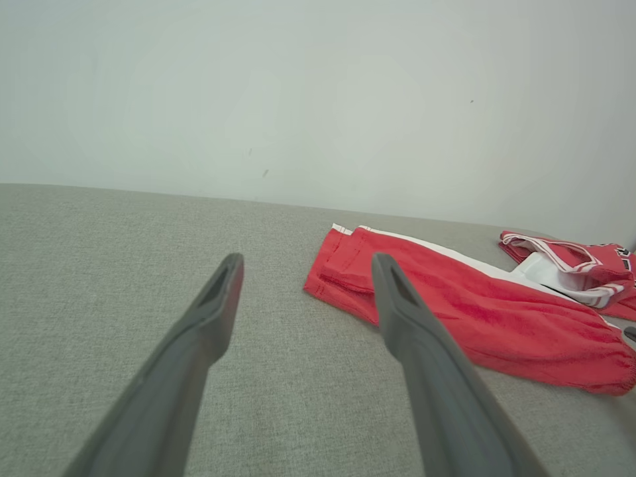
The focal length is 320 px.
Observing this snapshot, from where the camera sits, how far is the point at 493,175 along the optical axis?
722mm

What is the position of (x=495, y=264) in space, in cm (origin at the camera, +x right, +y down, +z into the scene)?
(25.0, 3.6, 45.3)

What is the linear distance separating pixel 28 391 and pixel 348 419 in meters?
0.201

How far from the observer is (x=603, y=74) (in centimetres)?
66.6

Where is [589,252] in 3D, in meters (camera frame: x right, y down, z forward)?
(0.380, 0.019, 0.445)

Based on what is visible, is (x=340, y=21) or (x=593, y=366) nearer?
(x=593, y=366)

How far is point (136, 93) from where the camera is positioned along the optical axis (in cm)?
46.2

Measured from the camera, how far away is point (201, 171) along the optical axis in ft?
1.788

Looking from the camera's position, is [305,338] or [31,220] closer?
[305,338]

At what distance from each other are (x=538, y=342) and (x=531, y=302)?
2.68 inches

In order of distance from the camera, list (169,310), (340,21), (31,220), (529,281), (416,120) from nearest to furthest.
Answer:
(169,310) < (31,220) < (529,281) < (340,21) < (416,120)

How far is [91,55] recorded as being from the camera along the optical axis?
1.385 ft

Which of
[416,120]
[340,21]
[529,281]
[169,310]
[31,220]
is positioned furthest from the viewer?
[416,120]

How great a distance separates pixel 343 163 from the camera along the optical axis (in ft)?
2.009

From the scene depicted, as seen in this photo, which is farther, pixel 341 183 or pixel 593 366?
pixel 341 183

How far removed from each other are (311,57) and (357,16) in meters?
0.091

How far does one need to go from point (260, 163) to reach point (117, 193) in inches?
9.68

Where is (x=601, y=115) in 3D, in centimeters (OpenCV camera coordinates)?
(63.6, -27.6, 71.8)

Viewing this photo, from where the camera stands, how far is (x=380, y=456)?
0.197 meters

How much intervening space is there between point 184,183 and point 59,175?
0.621 ft

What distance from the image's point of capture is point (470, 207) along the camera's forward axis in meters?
0.749

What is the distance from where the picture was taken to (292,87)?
52.2cm

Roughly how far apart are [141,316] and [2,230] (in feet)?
0.612
